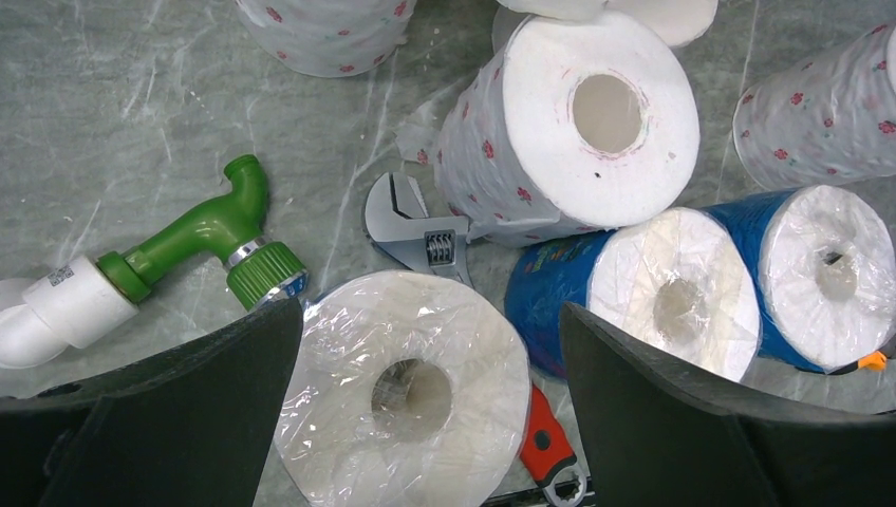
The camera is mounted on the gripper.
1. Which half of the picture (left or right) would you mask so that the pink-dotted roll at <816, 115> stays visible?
left
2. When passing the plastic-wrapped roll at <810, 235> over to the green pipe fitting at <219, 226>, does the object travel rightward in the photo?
no
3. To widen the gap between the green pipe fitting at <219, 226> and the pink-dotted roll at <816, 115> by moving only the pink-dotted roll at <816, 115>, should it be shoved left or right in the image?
right
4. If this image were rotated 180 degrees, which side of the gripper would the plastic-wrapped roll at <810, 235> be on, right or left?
left
